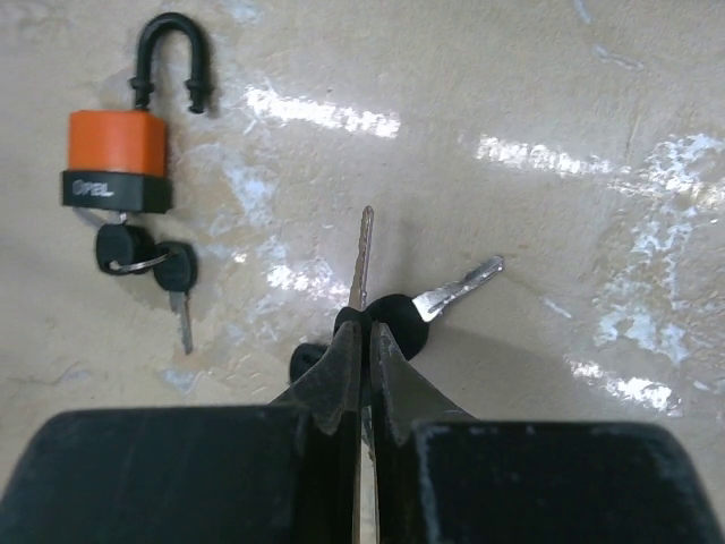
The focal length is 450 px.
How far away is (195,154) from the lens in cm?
19.5

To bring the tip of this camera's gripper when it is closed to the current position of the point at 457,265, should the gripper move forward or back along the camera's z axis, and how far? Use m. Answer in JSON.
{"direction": "forward", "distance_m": 0.019}

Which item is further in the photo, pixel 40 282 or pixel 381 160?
pixel 40 282

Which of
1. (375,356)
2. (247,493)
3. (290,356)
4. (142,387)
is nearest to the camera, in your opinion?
(247,493)

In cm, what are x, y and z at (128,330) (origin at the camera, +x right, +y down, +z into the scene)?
(-12.2, 2.6, 22.2)

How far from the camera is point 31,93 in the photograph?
21.7 cm

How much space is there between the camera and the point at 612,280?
0.503 feet

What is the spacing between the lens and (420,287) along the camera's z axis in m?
0.174

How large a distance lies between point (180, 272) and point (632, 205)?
182mm

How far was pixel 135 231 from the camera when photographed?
0.197 m

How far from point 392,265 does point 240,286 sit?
7.1 cm

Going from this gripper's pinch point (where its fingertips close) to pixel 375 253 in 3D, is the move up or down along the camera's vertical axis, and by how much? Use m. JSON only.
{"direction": "up", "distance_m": 0.028}

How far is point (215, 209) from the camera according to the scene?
196 millimetres

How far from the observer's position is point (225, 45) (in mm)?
182

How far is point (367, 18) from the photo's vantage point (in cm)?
16.4

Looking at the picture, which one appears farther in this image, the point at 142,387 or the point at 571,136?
the point at 142,387

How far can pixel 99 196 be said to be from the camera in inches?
7.22

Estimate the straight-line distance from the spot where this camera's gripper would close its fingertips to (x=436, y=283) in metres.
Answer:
0.038

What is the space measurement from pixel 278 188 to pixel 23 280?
164 mm

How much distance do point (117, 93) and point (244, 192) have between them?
79 millimetres

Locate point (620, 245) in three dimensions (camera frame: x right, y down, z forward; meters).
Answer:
(0.085, -0.011, 0.151)

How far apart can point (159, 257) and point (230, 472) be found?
18.3cm

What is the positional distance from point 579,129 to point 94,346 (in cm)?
24.6

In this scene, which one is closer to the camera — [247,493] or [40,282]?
[247,493]

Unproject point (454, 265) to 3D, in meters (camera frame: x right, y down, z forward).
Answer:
(0.031, -0.005, 0.169)

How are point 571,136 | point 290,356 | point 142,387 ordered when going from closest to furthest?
point 571,136
point 290,356
point 142,387

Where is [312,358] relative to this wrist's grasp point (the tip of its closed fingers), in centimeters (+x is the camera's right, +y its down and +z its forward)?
(-2.3, 1.5, 3.4)
